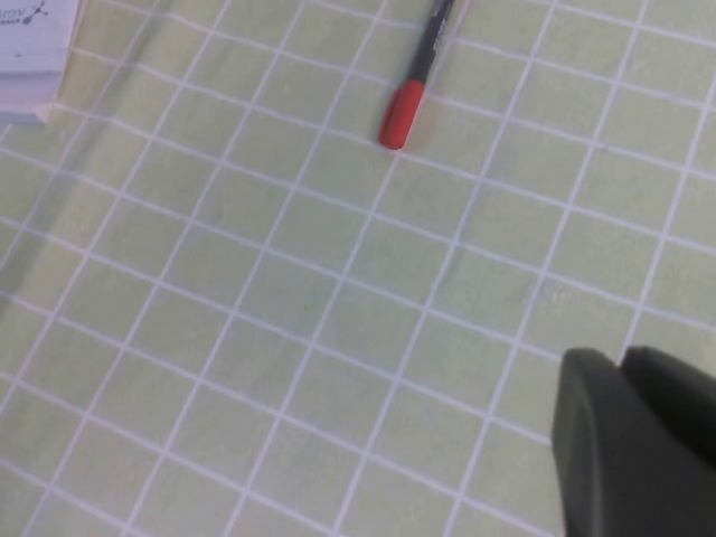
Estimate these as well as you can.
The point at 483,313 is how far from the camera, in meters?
0.341 m.
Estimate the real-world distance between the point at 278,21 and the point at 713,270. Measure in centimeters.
About 28.1 cm, straight-line.
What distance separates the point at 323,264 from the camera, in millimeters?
It's roughly 362 mm from the lens.
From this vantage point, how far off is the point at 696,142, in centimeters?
35.3 cm, roughly.
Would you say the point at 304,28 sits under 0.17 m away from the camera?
no
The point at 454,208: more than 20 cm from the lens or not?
yes
